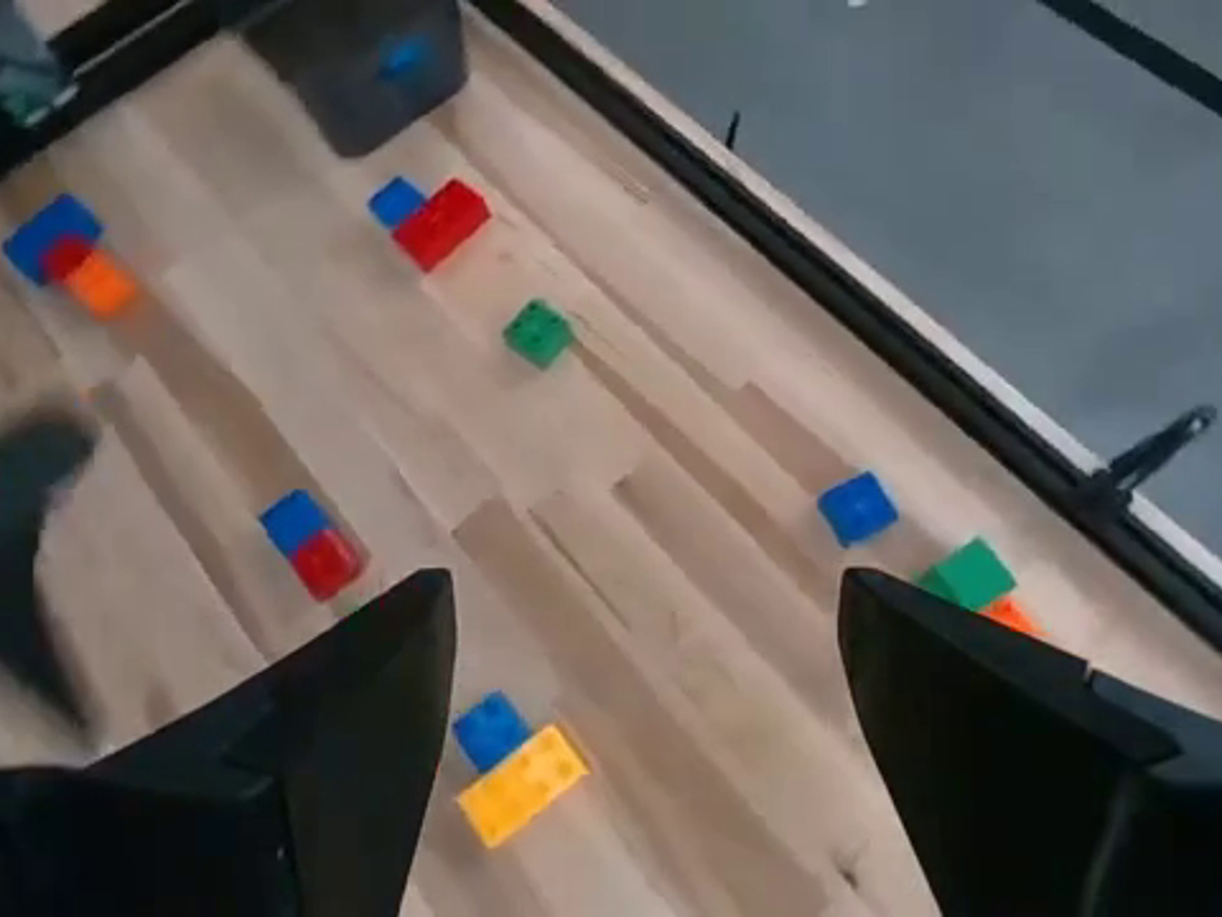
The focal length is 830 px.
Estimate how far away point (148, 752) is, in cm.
6.1
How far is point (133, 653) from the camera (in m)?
0.50
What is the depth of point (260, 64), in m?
0.66
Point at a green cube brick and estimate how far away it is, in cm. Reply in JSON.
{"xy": [538, 334], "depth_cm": 52.6}
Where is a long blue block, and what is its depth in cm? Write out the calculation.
Pixel: (62, 220)
Opposite edges: (16, 268), (87, 210)
Size in the image = √((87 − 16)² + (268 − 210)²) = 92 px
Real size ≈ 6.4 cm
Distance from the camera = focal length × real size ÷ size in the image = 830 × 6.4 ÷ 92 = 57.7 cm
